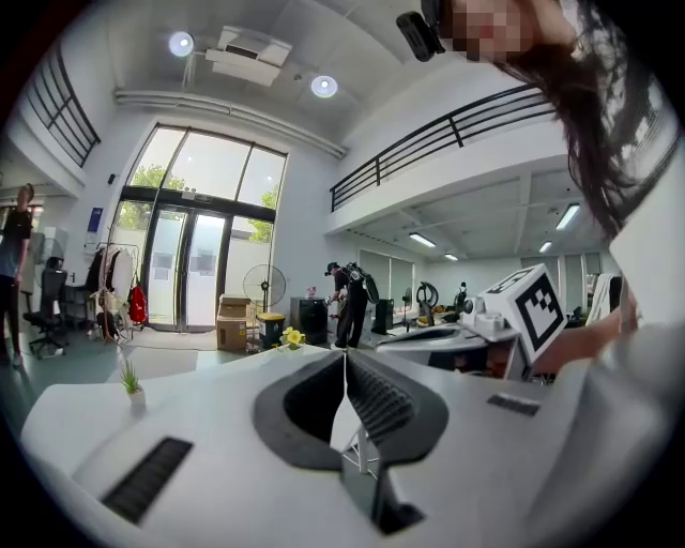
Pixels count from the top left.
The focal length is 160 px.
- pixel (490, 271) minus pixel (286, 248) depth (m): 1.06
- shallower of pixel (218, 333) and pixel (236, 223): pixel (218, 333)
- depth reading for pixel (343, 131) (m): 3.53
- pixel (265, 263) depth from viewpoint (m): 3.30
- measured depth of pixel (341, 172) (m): 3.81
